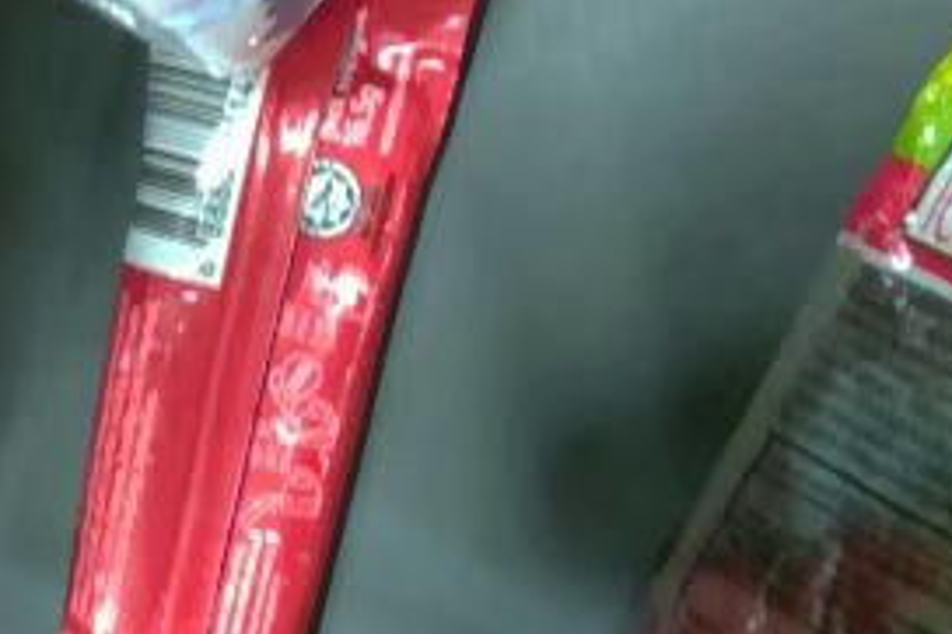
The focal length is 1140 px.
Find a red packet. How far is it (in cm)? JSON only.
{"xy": [267, 246], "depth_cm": 12.1}
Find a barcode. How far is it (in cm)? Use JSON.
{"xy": [204, 106], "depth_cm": 11.8}
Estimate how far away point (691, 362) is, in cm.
12.1
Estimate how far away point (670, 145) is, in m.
0.116
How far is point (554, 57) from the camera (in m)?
0.116
